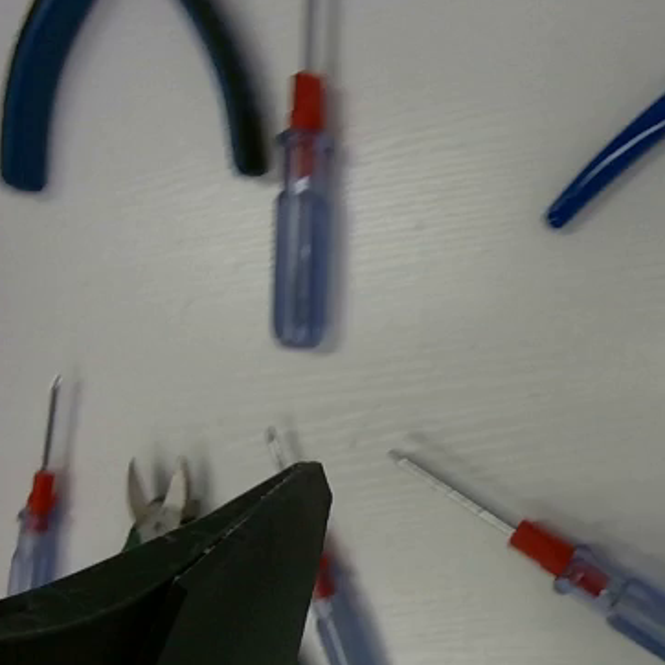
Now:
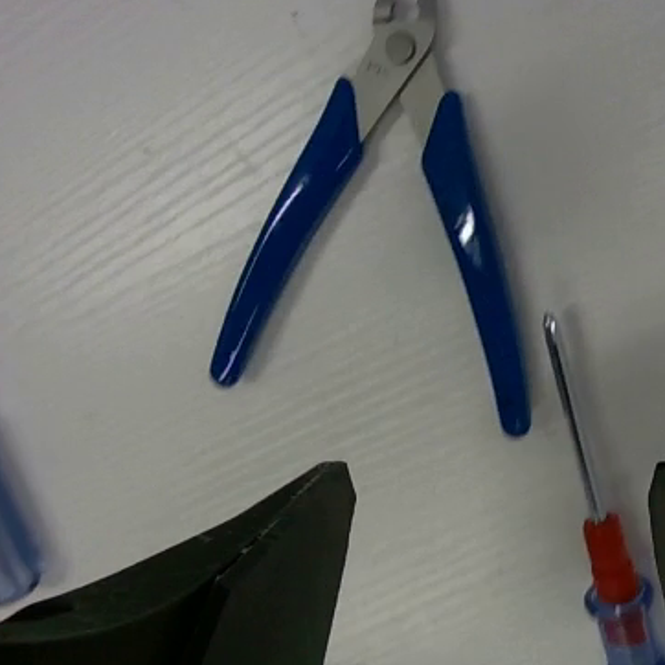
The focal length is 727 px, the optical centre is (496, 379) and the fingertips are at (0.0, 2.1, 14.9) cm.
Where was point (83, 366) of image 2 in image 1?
[435, 183]
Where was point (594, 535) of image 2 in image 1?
out of view
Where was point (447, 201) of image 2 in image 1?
out of view
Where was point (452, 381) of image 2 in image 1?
out of view
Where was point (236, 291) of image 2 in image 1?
[590, 163]
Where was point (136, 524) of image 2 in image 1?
[417, 322]
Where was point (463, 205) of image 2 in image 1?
out of view
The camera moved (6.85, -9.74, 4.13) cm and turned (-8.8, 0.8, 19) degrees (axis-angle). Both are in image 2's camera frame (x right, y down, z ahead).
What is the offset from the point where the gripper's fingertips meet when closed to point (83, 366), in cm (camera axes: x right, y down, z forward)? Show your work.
Match in image 1: (435, 183)
Lens distortion: small
Without the rotation = (435, 183) rotated by (8.8, -0.8, -19) degrees = (339, 93)
Disparity in y = 93 - 366 = -273 px
Pixels from centre = 93 - 379 = -286 px
Depth = (focal length · move down - pixels from centre · move ahead) / disparity = (727 · (-9.74) - (-286) · 4.13) / (-273) = (-7080.98 - (-1181.18)) / (-273) = -5899.8 / (-273) = 21.6 cm
Right of the camera = (x - centre x) · depth / focal length = (83 - 496) · 21.6 / 727 = -12.3 cm
Down from the camera = (y - centre y) · depth / focal length = (366 - 379) · 21.6 / 727 = -0.4 cm
From the fingertips = (right, down, depth) - fingertips = (-12.3, -0.4, 21.6) - (0.0, 2.1, 14.9) = (-12.3, -2.5, 6.7) cm
Between the fingers? no
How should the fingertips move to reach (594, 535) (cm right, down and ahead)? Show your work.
Match in image 1: out of view, so can't triangulate
Estimated depth ≈ 20.1 cm
Right of the camera = (x - centre x) · depth / focal length = (594 - 496) · 20.1 / 727 = 2.7 cm
Down from the camera = (y - centre y) · depth / focal length = (535 - 379) · 20.1 / 727 = 4.3 cm
From the fingertips = (right, down, depth) - fingertips = (2.7, 4.3, 20.1) - (0.0, 2.1, 14.9) = (2.7, 2.2, 5.2) cm
Between the fingers? no
